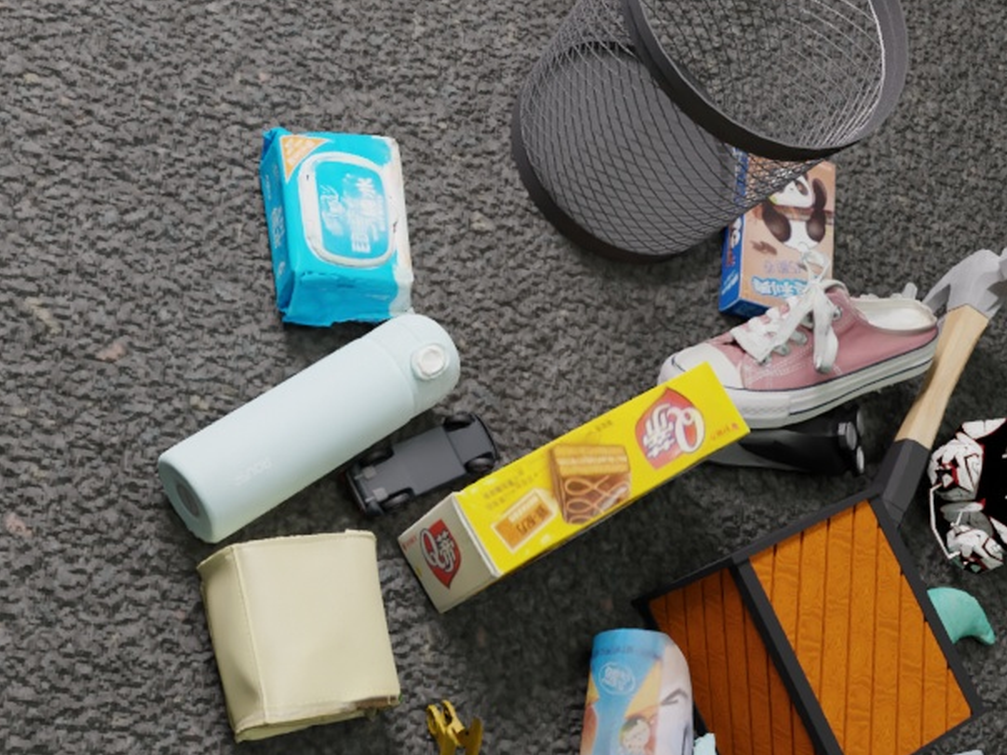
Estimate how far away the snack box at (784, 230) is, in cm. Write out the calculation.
Endpoints: (830, 161), (723, 313)
Real size ≈ 15.0 cm
Apparent size = sqrt((830 - 723)^2 + (313 - 161)^2) = 186 px
Focal length ≈ 1530 px
Depth = focal length * real size / apparent size = 1530 * 15.0 / 186 = 123.4 cm
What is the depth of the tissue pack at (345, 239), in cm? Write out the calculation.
Endpoints: (328, 132), (328, 327)
Real size ≈ 13.4 cm
Apparent size = 327 - 132 = 195 px
Depth = focal length * real size / apparent size = 1530 * 13.4 / 195 = 105.1 cm
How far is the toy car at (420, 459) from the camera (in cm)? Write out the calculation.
Endpoints: (349, 496), (491, 433)
Real size ≈ 10.5 cm
Apparent size = sqrt((491 - 349)^2 + (496 - 433)^2) = 155 px
Depth = focal length * real size / apparent size = 1530 * 10.5 / 155 = 103.6 cm
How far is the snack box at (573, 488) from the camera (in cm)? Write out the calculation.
Endpoints: (414, 574), (726, 390)
Real size ≈ 24.8 cm
Apparent size = sqrt((726 - 414)^2 + (574 - 390)^2) = 362 px
Depth = focal length * real size / apparent size = 1530 * 24.8 / 362 = 104.8 cm
